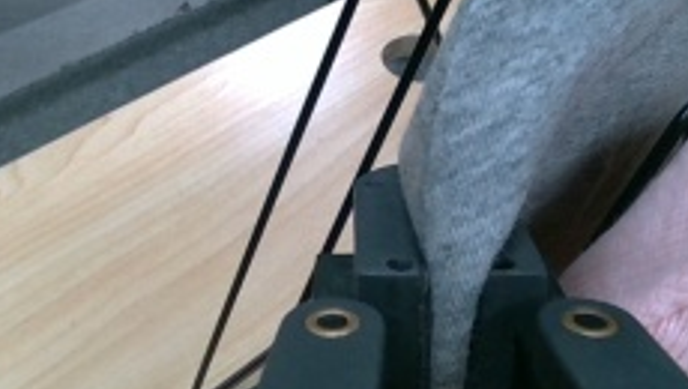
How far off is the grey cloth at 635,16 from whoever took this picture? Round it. 0.09 m
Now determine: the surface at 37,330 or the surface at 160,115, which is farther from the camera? the surface at 160,115
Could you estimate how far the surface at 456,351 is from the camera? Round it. 0.08 m
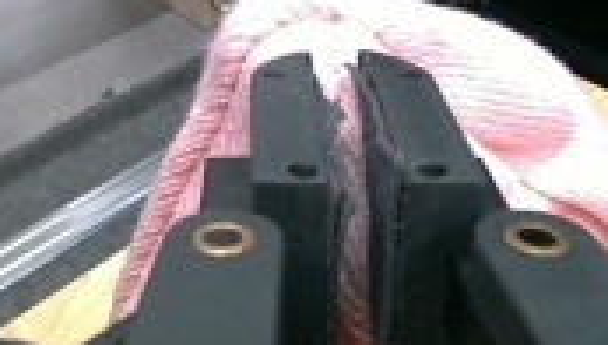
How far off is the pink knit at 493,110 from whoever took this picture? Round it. 0.12 m
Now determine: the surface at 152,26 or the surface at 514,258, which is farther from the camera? the surface at 152,26
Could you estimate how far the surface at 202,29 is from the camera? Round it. 1.80 m
